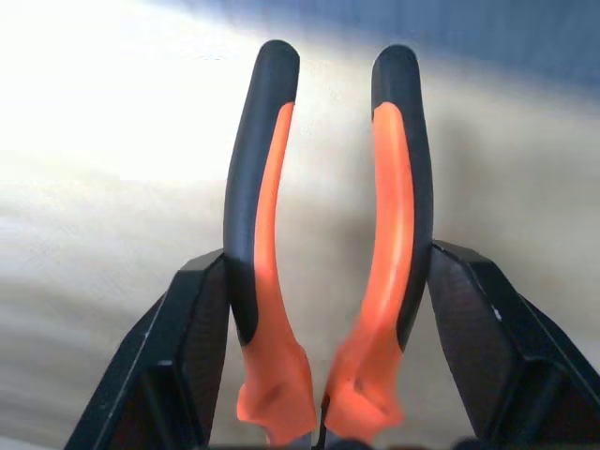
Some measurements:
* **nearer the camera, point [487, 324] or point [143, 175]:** point [487, 324]
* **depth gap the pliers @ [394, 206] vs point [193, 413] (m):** 0.02
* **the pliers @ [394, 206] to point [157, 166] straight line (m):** 0.13
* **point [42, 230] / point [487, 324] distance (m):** 0.19
